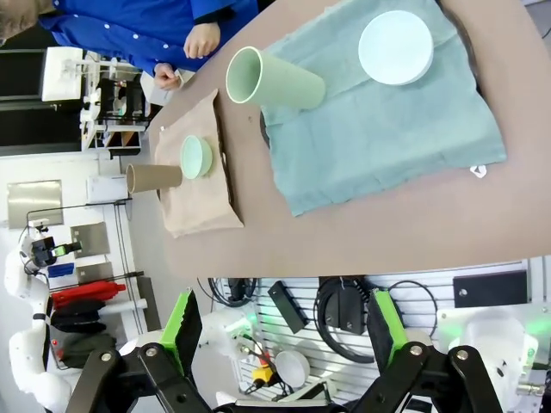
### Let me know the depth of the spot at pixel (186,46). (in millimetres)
roughly 698 millimetres

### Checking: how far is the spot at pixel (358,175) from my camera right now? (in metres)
roughly 0.469 metres

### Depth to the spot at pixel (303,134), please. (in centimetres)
roughly 56.3 centimetres

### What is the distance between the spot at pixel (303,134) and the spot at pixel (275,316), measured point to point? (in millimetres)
roughly 570 millimetres

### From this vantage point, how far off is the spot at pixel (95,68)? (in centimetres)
roughly 243.2 centimetres

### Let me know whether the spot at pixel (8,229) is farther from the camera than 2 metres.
yes

